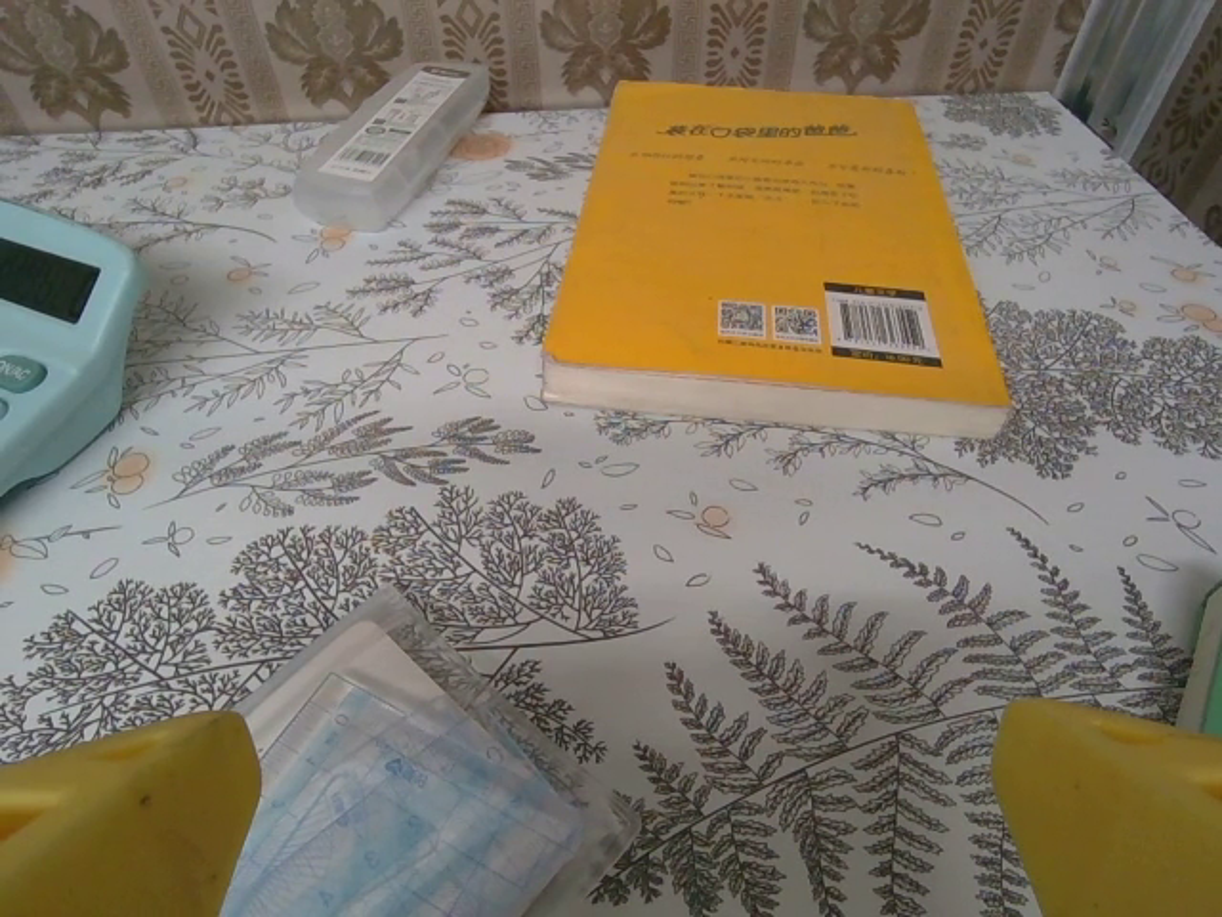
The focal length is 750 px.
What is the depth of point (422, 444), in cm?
22.8
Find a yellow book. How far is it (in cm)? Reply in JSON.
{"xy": [764, 230], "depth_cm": 27.7}
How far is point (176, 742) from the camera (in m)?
0.08
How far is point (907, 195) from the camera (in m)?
0.29
